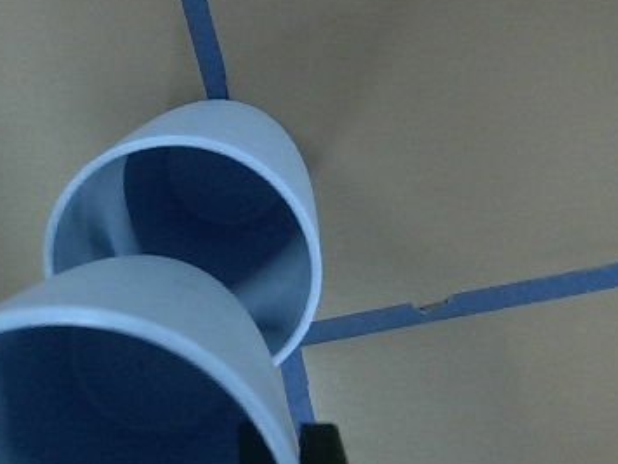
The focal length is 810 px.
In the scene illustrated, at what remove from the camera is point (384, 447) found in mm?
353

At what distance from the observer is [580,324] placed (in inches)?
13.03

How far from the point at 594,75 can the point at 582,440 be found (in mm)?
148

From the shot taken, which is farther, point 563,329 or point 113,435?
point 563,329

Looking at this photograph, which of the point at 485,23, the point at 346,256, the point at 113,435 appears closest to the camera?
the point at 113,435

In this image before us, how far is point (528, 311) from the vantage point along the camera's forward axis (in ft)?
1.09

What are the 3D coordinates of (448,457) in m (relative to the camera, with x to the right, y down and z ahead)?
(0.058, 0.094, 0.352)

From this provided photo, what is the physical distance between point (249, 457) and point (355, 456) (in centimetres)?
21.9

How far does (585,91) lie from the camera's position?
30.4cm

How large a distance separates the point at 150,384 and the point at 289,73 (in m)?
0.14

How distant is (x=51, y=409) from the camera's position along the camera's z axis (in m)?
0.21

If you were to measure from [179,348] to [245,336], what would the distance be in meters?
0.04

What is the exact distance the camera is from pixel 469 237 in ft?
1.06

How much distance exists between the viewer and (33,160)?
32.7 centimetres

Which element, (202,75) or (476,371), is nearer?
(202,75)

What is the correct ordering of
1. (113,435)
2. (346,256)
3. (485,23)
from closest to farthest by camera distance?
1. (113,435)
2. (485,23)
3. (346,256)

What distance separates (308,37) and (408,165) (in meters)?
0.06

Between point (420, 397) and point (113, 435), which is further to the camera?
point (420, 397)

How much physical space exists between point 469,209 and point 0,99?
0.19 m

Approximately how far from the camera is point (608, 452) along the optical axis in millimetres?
346

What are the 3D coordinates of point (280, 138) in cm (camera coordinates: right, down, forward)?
(-1.0, -3.4, 29.3)

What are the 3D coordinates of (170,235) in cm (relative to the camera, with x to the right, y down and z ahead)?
(-5.3, 0.1, 30.7)

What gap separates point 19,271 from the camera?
34.3 centimetres
